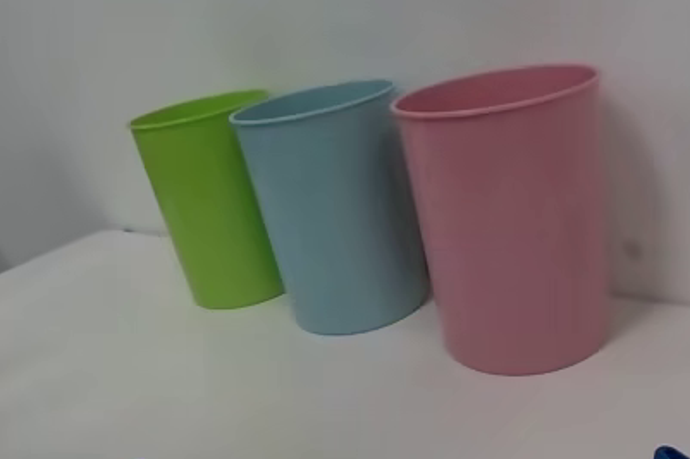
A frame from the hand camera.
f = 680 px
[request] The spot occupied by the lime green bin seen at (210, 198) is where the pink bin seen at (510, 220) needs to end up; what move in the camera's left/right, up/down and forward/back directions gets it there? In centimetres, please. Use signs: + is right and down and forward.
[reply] [-28.8, -4.6, 23.3]
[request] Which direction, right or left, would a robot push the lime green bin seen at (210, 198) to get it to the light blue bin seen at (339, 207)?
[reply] right
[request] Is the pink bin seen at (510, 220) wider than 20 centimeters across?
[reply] no
